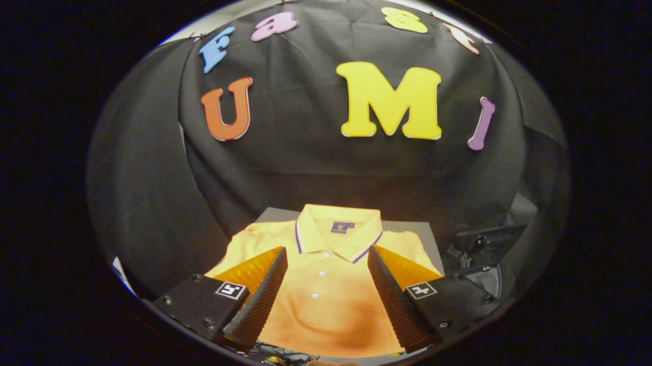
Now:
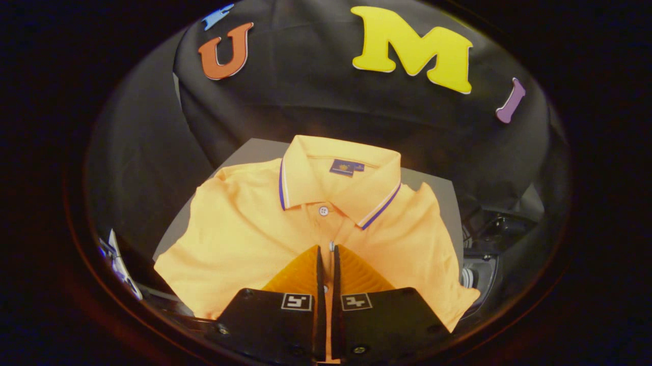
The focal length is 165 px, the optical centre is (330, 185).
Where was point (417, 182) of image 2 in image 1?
[399, 228]
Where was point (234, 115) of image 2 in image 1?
[240, 177]
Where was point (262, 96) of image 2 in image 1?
[265, 162]
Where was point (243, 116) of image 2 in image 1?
[249, 179]
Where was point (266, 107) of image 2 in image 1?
[270, 172]
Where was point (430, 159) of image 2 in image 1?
[417, 203]
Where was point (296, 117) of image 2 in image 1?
[297, 181]
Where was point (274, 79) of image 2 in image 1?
[276, 147]
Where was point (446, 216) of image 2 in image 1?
[428, 250]
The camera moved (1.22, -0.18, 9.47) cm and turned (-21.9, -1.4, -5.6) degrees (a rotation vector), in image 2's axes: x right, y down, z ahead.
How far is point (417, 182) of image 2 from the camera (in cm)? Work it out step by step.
In image 1: (399, 228)
Lens distortion: too large to triangulate
Estimated depth: about 23.2 cm
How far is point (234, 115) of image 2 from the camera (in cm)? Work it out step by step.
In image 1: (240, 177)
Lens distortion: too large to triangulate
Estimated depth: about 54.7 cm
